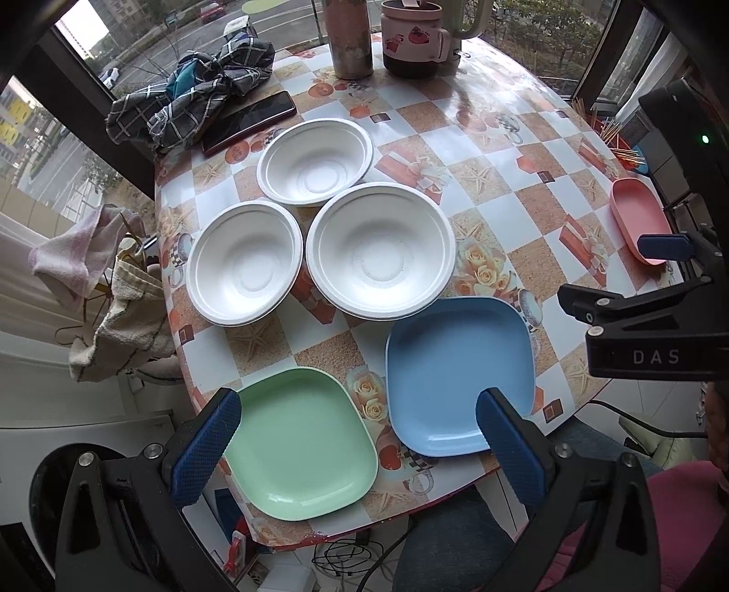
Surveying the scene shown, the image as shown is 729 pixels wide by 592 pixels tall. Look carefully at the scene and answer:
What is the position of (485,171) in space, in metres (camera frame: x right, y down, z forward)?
(0.158, -0.175, 0.300)

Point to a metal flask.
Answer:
(348,38)

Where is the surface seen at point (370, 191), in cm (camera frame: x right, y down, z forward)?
(1.0, -11.6, 26.0)

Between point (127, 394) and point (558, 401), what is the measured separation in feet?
4.320

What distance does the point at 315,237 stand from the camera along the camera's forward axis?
0.813ft

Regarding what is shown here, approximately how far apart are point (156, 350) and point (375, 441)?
0.423m

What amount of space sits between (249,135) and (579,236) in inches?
19.19

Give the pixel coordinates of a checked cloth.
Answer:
[191, 91]

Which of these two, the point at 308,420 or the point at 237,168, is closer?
the point at 308,420

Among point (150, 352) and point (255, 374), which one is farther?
point (150, 352)

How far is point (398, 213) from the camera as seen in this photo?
10.63 inches

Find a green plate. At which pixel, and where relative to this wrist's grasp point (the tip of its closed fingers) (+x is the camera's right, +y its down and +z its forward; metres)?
(300,441), offset (-0.058, 0.093, 0.119)

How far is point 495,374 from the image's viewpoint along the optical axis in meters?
0.253

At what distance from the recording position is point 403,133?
32.0 cm

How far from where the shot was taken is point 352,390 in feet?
0.867

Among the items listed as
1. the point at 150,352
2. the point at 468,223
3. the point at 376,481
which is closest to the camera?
the point at 376,481

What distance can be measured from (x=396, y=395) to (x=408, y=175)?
0.247 metres

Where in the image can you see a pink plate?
(638, 218)

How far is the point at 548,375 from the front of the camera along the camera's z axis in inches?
9.78

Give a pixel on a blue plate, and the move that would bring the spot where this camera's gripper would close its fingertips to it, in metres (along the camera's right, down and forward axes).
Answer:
(458, 374), offset (0.094, 0.027, 0.127)

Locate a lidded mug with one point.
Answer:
[412, 38]

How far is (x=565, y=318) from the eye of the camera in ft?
0.847

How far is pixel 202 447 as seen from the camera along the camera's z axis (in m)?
0.076
